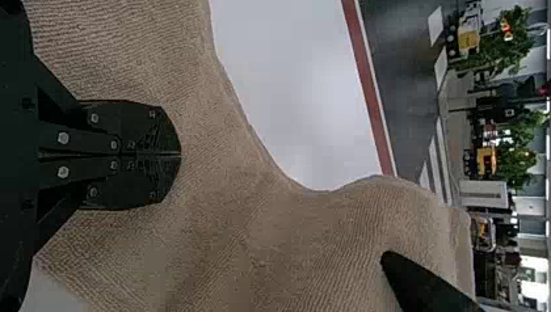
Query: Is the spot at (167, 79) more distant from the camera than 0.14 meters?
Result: yes
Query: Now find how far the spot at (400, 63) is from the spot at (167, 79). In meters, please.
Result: 4.131 meters
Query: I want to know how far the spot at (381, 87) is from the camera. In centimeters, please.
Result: 310.3 centimeters
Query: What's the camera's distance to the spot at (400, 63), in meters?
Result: 3.759 meters
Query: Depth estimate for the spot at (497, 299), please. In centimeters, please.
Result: 696.9 centimeters
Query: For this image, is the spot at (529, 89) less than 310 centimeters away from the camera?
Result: no
